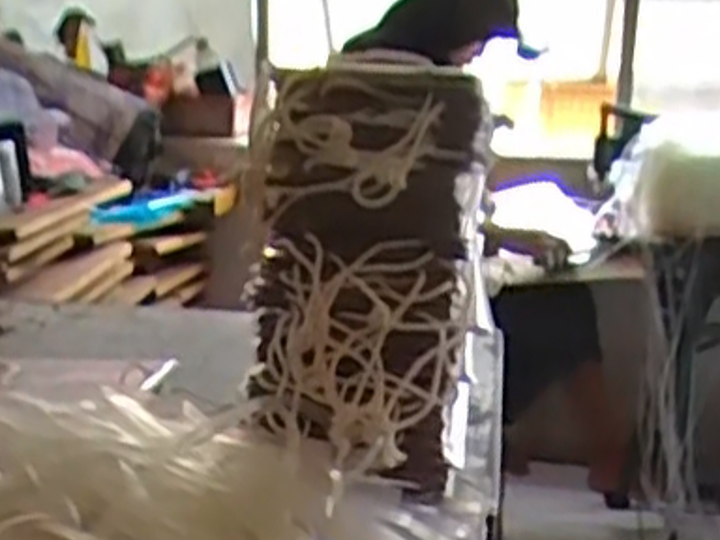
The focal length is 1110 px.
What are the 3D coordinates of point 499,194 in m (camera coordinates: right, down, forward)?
(0.309, -0.168, 2.467)

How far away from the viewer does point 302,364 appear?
1.836 feet

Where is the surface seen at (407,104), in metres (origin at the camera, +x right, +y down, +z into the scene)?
(0.024, -0.084, 0.563)

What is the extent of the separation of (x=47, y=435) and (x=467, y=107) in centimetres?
26.3

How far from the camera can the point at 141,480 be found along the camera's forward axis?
0.498 meters

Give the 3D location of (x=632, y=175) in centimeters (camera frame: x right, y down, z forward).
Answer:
(58.0, -20.1, 237.2)

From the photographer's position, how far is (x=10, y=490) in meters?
0.508

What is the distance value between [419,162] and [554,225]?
1920mm

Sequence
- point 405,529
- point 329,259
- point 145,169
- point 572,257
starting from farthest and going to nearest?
point 145,169
point 572,257
point 329,259
point 405,529

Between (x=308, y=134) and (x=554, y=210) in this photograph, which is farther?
(x=554, y=210)

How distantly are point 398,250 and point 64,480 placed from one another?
20.0cm

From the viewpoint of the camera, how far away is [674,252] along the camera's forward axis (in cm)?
236.4

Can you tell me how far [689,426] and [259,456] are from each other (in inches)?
85.55

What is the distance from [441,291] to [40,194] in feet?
5.862

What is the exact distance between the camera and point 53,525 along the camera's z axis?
46.7 centimetres

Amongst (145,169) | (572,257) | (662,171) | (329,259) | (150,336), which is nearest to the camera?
(329,259)

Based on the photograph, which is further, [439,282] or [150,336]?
[150,336]

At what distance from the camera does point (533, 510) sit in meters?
2.672

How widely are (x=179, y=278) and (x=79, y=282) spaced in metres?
0.534

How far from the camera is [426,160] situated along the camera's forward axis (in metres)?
0.558

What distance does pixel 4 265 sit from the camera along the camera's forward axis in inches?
75.86

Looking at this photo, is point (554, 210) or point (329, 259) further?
point (554, 210)

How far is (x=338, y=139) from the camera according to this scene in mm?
538
